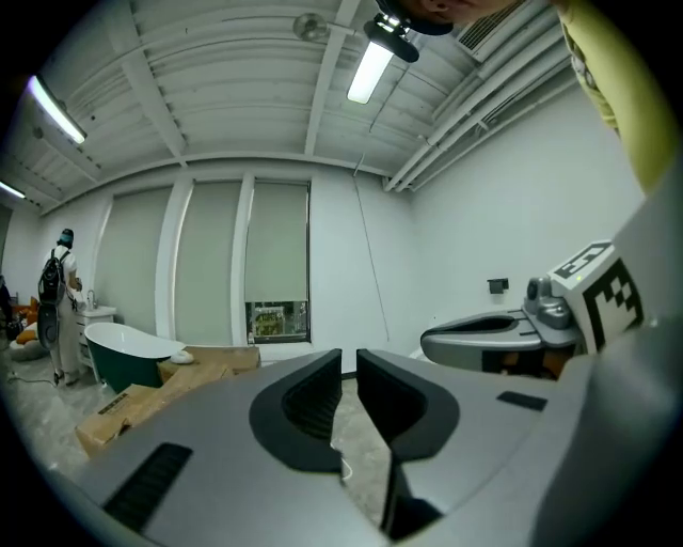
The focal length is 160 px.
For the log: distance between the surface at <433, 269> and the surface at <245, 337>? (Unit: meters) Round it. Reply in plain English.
Just about 2.4 meters.
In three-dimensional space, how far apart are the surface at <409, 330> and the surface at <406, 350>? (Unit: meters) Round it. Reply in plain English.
Around 0.3 meters, point to point.
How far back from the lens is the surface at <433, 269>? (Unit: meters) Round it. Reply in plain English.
About 1.9 meters.
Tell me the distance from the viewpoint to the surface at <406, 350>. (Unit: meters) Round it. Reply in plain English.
About 1.9 meters from the camera.
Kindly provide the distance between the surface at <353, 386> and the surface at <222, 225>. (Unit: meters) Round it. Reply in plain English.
I'd say 2.3 meters.
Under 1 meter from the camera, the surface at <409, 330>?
no
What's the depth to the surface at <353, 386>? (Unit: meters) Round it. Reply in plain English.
I'd estimate 1.5 meters.
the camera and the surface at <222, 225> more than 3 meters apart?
no
